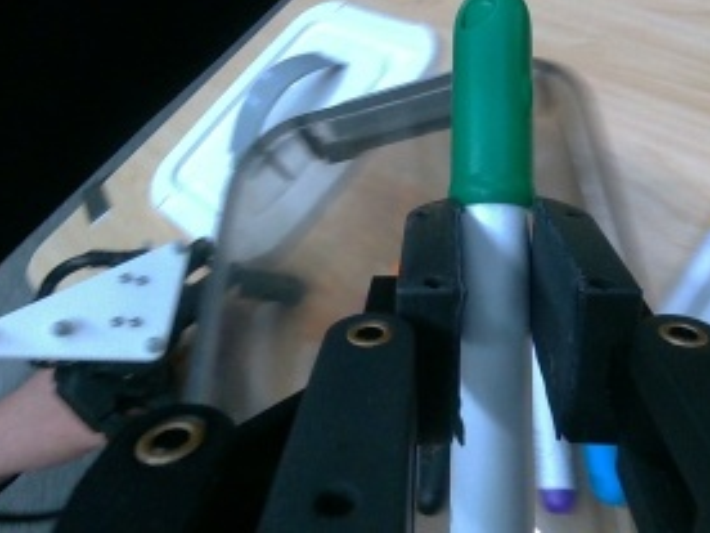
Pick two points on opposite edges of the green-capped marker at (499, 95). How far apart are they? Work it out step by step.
Actual size: about 1.7 cm
Endpoints: (454, 95), (531, 95)
Size in pixels = 531 - 454 = 77 px
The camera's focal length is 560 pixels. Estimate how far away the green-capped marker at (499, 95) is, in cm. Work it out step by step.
Depth = focal length * actual size / size in pixels = 560 * 1.7 / 77 = 12.4 cm
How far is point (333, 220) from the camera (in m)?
0.40
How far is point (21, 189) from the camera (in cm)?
69.6
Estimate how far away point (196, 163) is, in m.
0.47
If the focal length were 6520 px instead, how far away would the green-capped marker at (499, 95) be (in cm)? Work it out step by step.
Depth = focal length * actual size / size in pixels = 6520 * 1.7 / 77 = 143.9 cm
